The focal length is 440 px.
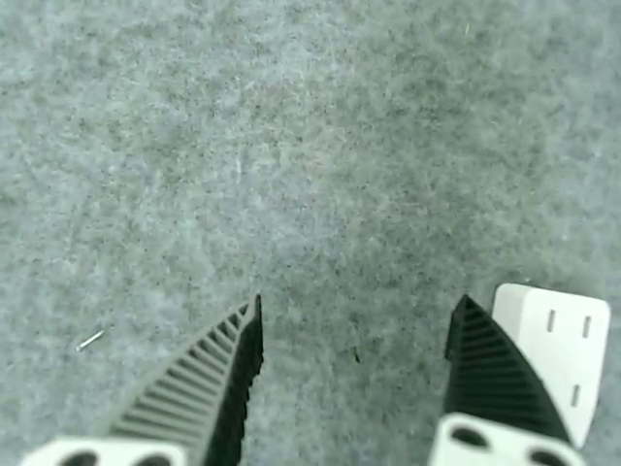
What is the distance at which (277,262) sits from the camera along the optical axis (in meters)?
0.133

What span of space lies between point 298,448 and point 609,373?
0.105 meters

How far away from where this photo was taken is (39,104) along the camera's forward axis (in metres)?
0.129

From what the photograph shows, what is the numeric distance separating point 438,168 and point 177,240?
0.084m

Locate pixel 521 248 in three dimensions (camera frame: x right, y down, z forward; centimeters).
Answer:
(7.1, 0.6, 14.3)

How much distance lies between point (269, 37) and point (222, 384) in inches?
4.04

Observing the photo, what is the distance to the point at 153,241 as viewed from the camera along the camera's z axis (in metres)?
0.129

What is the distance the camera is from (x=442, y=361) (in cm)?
13.9

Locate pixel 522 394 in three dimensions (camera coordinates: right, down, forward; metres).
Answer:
(0.039, 0.029, 0.078)

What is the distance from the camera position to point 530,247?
144 mm

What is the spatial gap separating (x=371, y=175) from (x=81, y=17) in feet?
0.324

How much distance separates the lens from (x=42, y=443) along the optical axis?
4.88 inches

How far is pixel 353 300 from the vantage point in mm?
136

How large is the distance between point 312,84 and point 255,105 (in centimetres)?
1.9

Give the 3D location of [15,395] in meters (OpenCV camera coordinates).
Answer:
(-0.080, 0.047, 0.124)

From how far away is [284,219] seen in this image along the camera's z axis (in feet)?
0.440

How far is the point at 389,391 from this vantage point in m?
0.137

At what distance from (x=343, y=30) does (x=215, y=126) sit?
51mm
